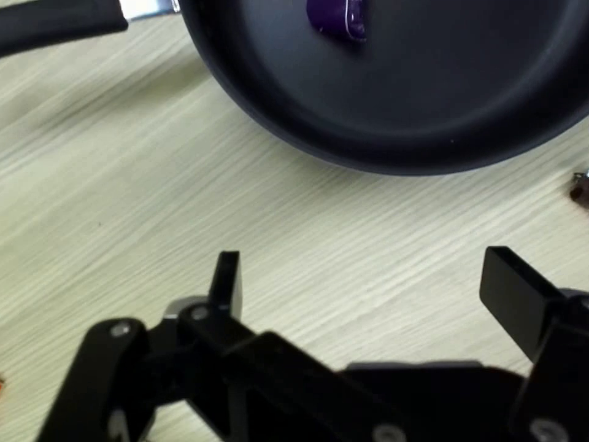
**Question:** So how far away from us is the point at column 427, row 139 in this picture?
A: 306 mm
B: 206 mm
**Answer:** A

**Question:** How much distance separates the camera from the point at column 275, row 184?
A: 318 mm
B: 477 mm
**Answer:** A

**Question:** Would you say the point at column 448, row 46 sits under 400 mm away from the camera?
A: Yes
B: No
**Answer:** A

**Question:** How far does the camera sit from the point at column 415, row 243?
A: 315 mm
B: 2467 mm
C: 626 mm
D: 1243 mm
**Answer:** A

